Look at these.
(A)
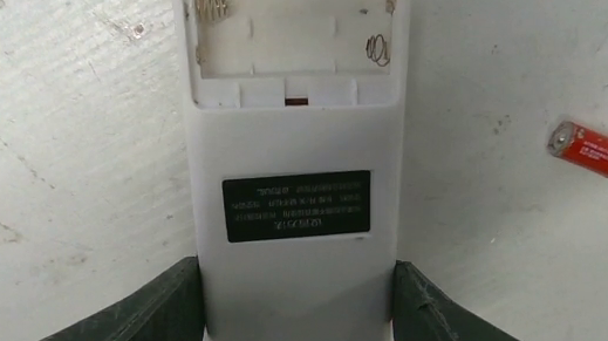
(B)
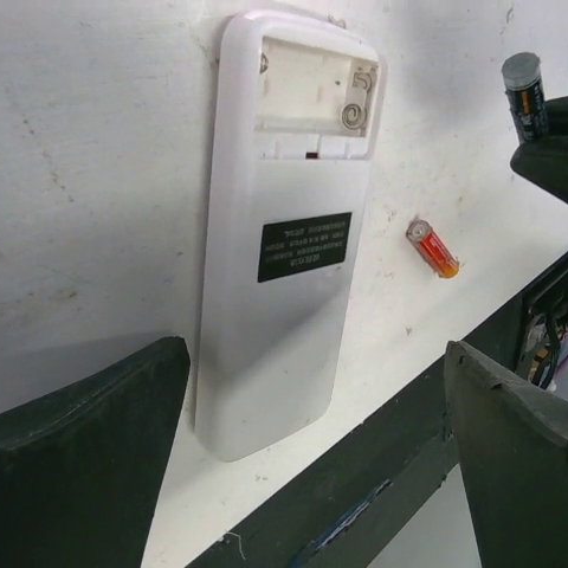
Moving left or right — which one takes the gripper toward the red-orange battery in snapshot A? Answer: Right.
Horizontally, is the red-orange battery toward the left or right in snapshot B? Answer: Right.
